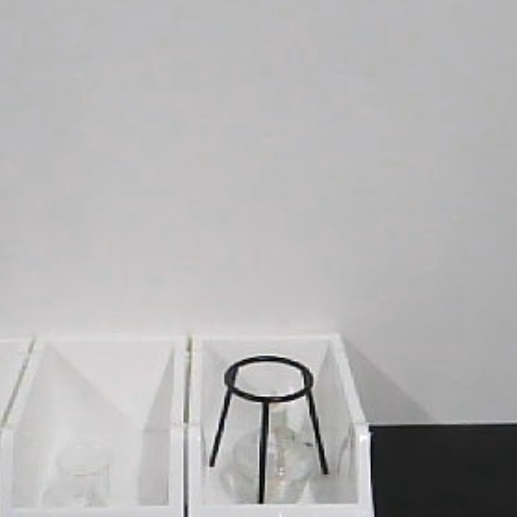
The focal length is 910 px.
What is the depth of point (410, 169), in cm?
87.4
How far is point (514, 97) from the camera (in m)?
0.853
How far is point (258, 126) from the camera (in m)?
0.855
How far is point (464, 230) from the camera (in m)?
0.896
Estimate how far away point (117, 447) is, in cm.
95.6
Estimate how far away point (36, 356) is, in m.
0.911
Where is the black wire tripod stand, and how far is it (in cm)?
(265, 380), 94.5 cm
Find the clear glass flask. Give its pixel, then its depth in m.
(291, 464), 0.863 m
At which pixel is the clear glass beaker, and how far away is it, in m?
(82, 466), 0.903 m
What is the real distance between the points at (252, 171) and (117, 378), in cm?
25.5
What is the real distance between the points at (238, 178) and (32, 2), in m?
0.242
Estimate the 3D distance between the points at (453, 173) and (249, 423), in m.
0.330
